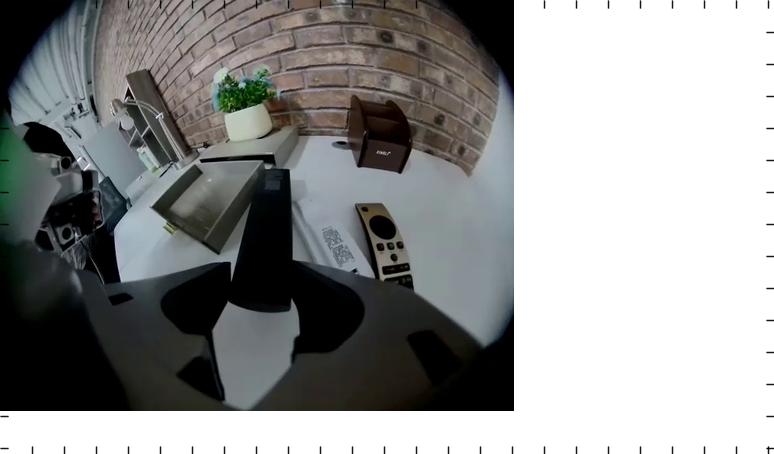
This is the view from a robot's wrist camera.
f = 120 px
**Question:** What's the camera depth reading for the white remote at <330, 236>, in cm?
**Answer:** The camera is 11.8 centimetres from the white remote at <330, 236>.

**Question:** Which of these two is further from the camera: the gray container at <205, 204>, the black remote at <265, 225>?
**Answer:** Probably the gray container.

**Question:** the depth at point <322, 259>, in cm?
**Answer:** It's about 10.9 centimetres away.

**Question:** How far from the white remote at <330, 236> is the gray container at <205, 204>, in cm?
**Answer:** My estimate is 23.0 centimetres.

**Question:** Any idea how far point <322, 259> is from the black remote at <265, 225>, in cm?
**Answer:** About 6.7 centimetres.

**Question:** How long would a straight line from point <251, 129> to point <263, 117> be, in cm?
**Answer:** approx 4.6 centimetres

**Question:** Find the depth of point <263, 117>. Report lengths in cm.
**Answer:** I'd say 26.7 centimetres.

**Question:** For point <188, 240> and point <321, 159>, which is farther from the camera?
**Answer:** Point <321, 159> is farther.

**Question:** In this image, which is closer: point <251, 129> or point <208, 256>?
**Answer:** Point <208, 256>, I think.

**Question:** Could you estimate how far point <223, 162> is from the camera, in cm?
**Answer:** Estimated at 27.7 centimetres.

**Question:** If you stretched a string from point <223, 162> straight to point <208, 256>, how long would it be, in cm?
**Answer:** Just about 21.0 centimetres.

